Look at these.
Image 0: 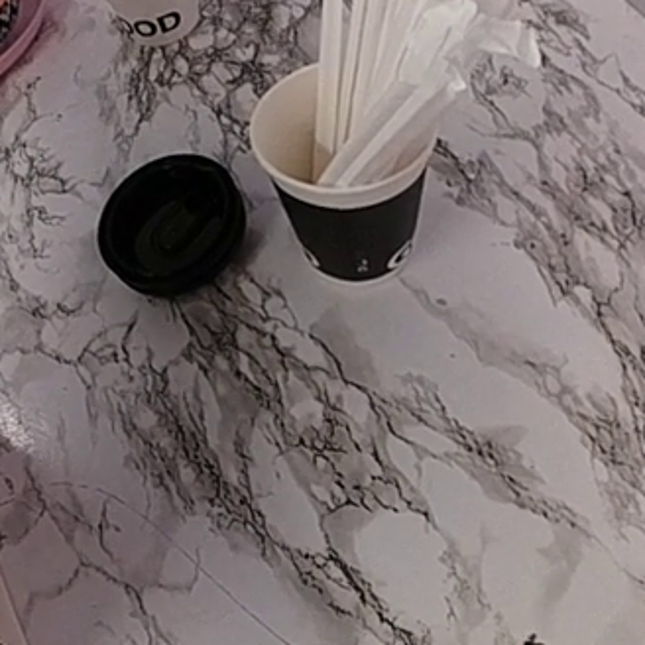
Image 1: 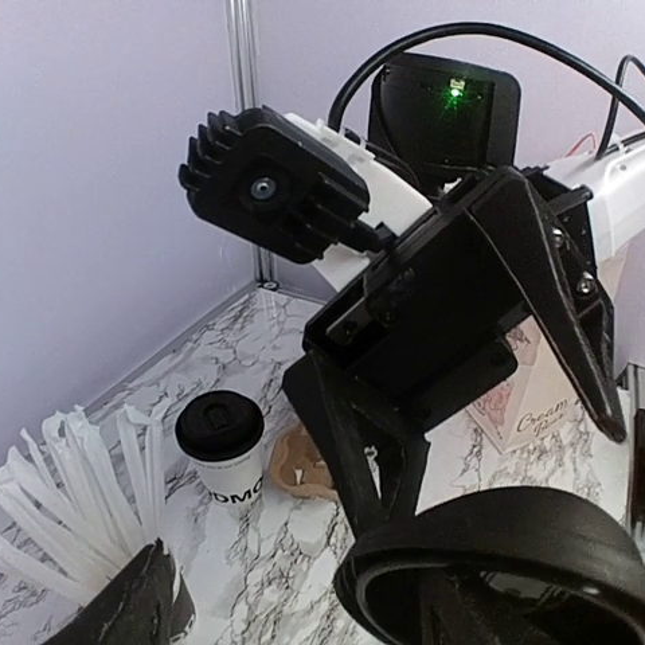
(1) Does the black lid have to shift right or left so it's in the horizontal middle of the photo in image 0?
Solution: right
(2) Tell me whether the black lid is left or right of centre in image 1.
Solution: left
